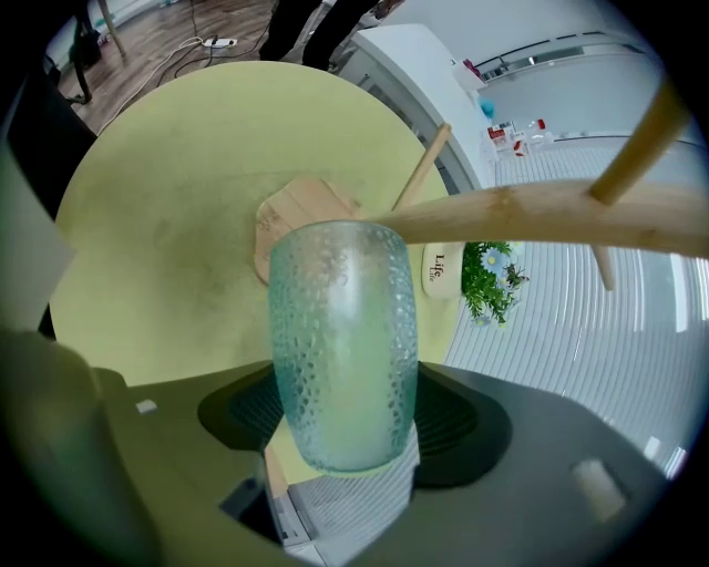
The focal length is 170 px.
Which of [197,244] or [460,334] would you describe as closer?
[197,244]

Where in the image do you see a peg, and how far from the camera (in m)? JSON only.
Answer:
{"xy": [424, 167], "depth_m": 0.090}

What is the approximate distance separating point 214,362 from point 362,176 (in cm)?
31.0

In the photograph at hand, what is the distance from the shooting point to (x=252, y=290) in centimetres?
16.6

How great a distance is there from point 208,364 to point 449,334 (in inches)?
22.19

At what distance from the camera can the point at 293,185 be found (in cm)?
16.6

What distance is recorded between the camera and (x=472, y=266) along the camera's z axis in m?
0.224

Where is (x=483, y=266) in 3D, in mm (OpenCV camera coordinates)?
(187, -18, 201)

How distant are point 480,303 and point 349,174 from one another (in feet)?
0.935

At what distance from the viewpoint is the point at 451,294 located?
28.1 centimetres

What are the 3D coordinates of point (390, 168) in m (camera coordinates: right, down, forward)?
(0.067, -0.187, 0.250)

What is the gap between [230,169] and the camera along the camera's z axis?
0.135 m

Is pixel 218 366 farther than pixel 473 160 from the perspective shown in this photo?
No

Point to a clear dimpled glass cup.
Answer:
(345, 343)

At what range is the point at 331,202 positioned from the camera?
7.55 inches

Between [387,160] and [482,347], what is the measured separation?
51.5 centimetres

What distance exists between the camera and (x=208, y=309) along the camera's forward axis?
14.3 cm

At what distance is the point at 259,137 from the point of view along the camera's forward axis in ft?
0.469

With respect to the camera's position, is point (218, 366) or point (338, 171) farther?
point (338, 171)
